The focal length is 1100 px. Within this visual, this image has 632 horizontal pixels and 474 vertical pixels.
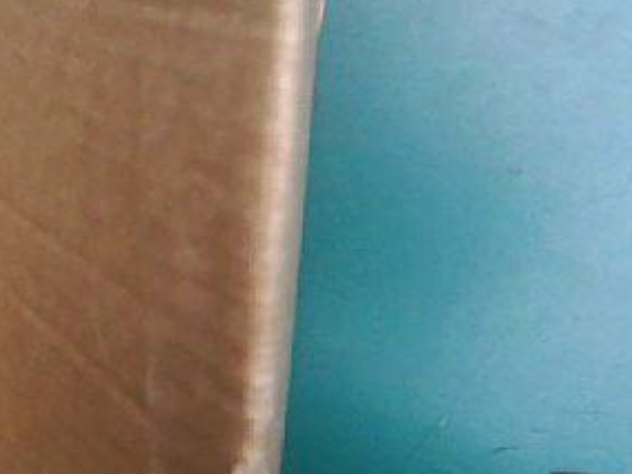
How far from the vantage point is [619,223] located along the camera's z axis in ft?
0.709

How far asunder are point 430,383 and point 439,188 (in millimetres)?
39

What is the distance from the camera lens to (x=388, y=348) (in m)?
0.221

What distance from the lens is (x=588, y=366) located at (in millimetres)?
222

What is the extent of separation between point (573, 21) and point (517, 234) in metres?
0.040

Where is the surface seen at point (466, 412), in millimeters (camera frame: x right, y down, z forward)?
(29, 35, 224)

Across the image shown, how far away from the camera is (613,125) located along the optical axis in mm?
212

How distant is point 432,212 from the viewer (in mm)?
216

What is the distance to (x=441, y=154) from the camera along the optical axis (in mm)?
214

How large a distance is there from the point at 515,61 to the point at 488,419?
7.0 centimetres

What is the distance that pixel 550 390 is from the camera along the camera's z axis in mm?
223

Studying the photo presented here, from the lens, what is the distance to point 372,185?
21.5cm

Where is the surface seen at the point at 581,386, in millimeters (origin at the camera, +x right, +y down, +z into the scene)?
(51, 29, 222)

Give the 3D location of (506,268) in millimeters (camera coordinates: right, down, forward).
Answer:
(36, 6, 218)

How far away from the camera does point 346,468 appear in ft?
0.743
